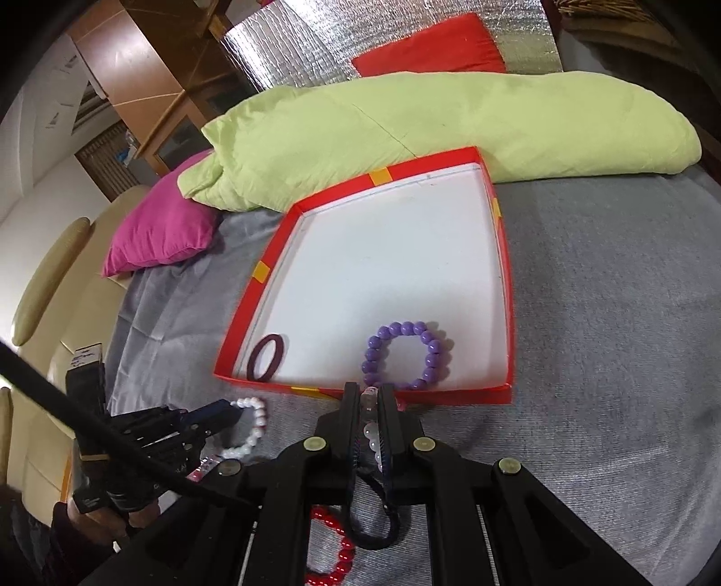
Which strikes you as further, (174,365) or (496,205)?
(174,365)

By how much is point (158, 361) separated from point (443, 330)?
1.543 feet

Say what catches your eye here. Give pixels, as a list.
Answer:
- thin black cable (90,424)

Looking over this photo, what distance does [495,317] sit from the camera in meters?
0.168

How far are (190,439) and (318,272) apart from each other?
0.676 ft

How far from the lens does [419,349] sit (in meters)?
0.182

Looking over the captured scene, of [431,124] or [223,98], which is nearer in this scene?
[431,124]

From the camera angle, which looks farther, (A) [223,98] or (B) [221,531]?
(A) [223,98]

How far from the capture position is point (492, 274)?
0.186 metres

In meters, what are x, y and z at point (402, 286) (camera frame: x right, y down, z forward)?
(0.030, -0.025, 0.220)

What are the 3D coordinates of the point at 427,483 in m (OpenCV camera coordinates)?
(0.018, 0.047, 0.067)

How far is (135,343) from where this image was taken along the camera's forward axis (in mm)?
479

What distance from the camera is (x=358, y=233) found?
292 mm

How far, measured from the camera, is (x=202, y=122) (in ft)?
2.024

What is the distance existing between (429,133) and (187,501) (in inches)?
13.85

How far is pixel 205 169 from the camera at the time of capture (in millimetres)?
405

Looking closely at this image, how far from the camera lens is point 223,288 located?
39.9cm

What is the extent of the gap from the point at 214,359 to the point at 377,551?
0.275 m
